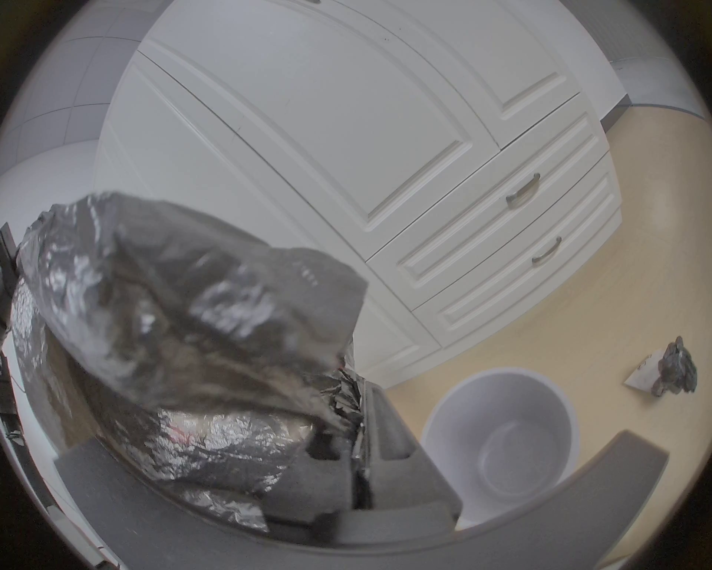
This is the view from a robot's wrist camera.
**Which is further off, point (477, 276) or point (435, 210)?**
Point (477, 276)

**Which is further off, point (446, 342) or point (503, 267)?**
Point (446, 342)

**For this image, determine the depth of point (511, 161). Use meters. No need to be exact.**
0.30 meters

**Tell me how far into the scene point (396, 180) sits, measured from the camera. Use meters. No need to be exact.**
0.36 meters

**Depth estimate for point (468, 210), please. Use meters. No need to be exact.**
0.36 meters

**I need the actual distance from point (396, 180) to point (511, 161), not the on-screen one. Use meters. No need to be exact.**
0.26 meters

